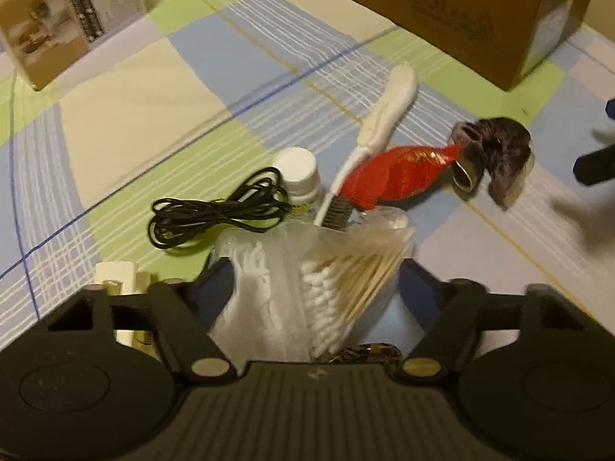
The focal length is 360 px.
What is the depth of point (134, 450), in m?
0.036
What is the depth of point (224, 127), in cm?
28.2
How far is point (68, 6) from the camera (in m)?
0.311
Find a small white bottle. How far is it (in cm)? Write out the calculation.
Location: (298, 166)
Opposite edges: (285, 189), (319, 178)
Apparent size = √((319 − 285)² + (189 − 178)²) = 36 px
Real size ≈ 2.1 cm
Distance = focal length × real size / apparent size = 360 × 2.1 / 36 = 21.0 cm
